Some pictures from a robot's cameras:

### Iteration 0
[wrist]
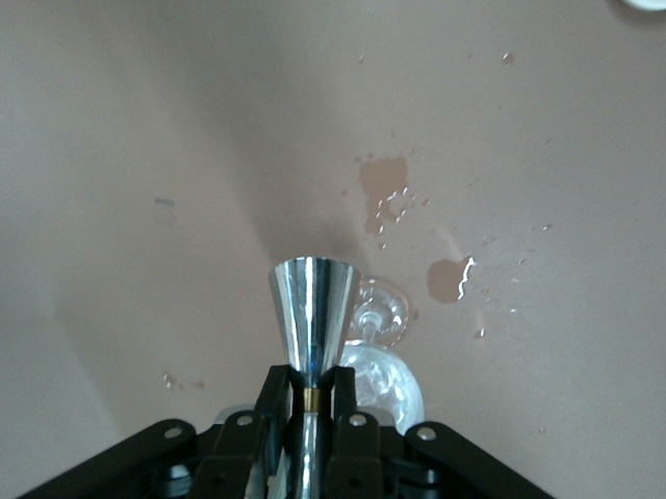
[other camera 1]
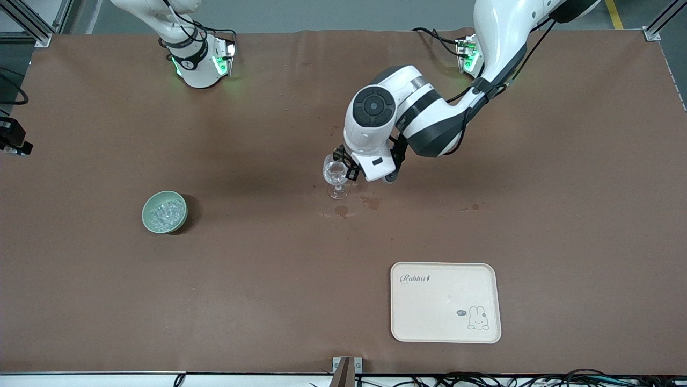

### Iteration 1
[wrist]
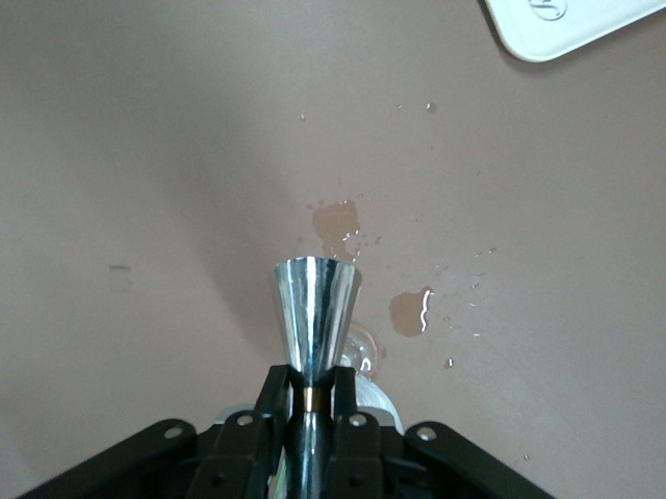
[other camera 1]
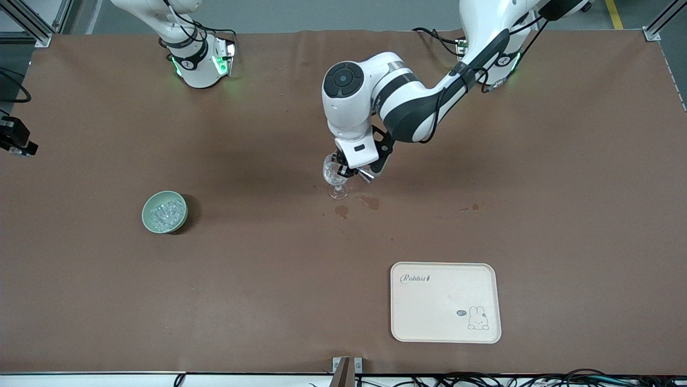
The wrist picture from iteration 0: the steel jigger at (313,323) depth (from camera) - 15.6 cm
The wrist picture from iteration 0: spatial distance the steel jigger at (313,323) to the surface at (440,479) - 7.2 cm
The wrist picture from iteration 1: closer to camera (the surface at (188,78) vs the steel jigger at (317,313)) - the steel jigger at (317,313)
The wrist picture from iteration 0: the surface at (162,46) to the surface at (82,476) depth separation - 23.8 cm
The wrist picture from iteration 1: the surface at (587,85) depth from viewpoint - 33.2 cm
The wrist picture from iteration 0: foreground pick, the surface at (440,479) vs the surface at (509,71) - the surface at (440,479)
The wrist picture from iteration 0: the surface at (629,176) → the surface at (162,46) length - 38.4 cm
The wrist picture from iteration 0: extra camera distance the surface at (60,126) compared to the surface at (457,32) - 6.7 cm
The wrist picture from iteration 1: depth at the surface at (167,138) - 35.1 cm
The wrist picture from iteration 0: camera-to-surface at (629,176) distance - 30.4 cm
